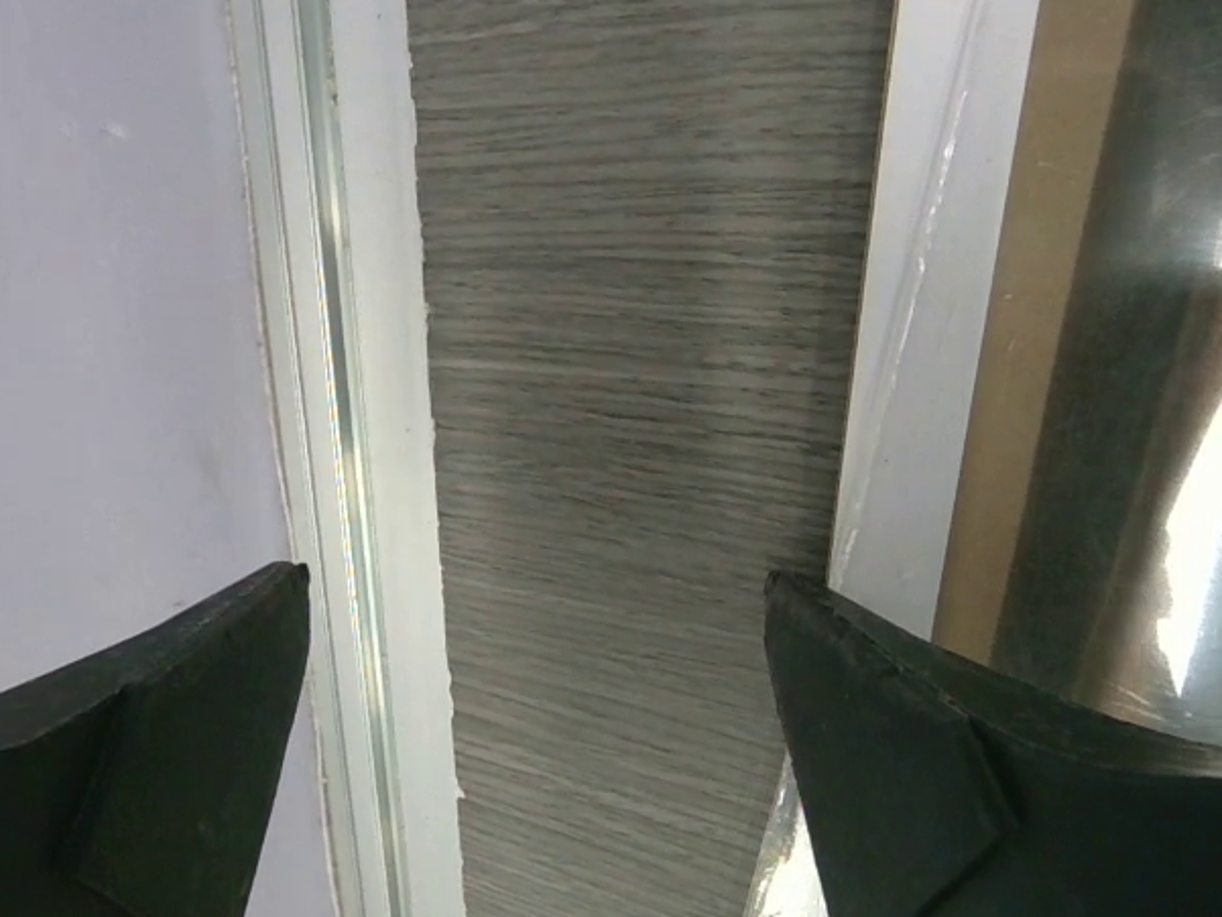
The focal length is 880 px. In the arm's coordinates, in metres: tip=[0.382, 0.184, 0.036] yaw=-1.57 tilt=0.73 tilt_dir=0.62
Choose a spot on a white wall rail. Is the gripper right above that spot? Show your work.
White wall rail: pixel (342, 399)
Where the gripper would land: (592, 549)
Gap right in the picture ≈ -0.067 m
Gap up in the picture ≈ 0.021 m
Picture right, in the arm's axes = (cos(yaw), sin(yaw)) = (cos(-1.57), sin(-1.57)) = (0.001, -1.000)
Picture up, in the arm's axes = (-sin(yaw), cos(yaw)) = (1.000, 0.001)
Move = gap right × picture right + gap up × picture up = -0.067 × (0.001, -1.000) + 0.021 × (1.000, 0.001) = (0.021, 0.067) m
Target = tip + move = (0.382, 0.184) + (0.021, 0.067) = (0.403, 0.251) m
Length of the move = √(0.021² + 0.067²) = 0.070 m
Lined up (within 0.02 m)? 0.070 ≥ 0.02, so no
